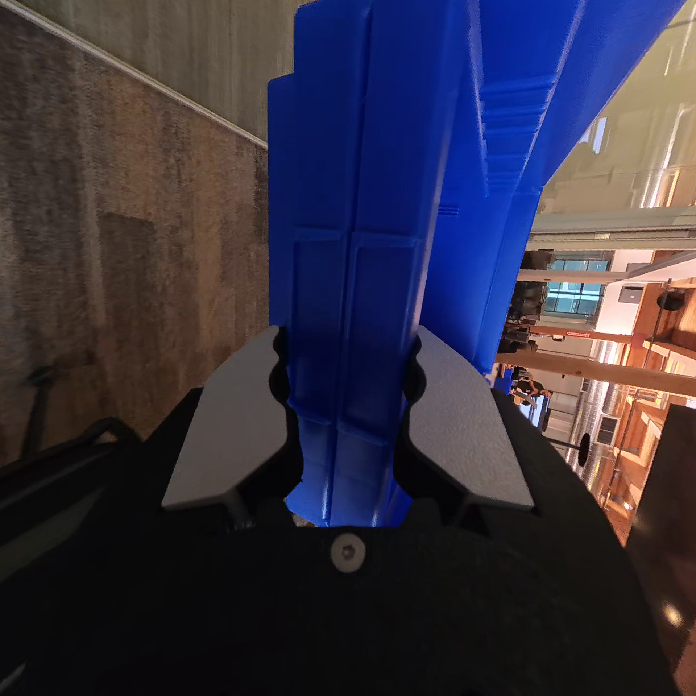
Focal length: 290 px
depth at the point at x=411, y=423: 7.9 centimeters
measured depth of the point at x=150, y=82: 99.1 centimeters
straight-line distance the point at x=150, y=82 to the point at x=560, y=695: 151.2 centimeters
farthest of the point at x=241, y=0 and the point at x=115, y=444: the point at x=241, y=0
